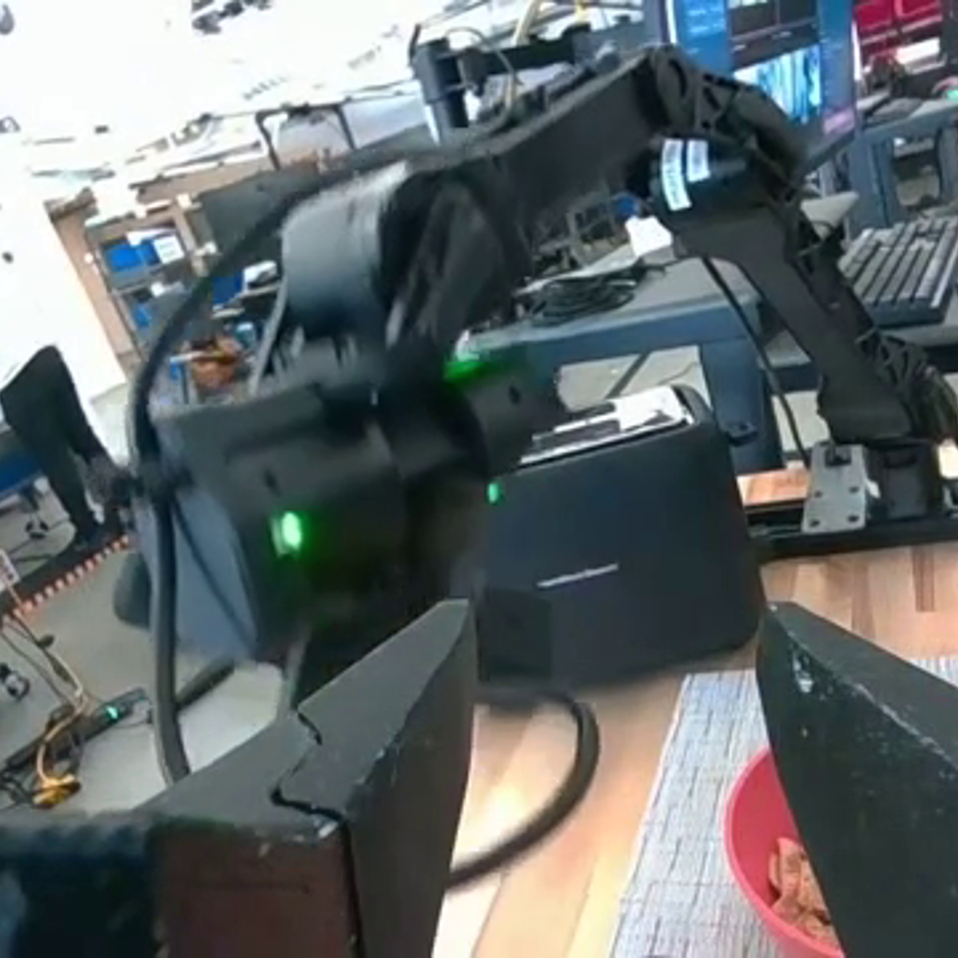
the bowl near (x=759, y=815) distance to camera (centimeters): 40.6
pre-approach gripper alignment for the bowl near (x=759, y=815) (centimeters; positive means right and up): [+9.3, -22.9]
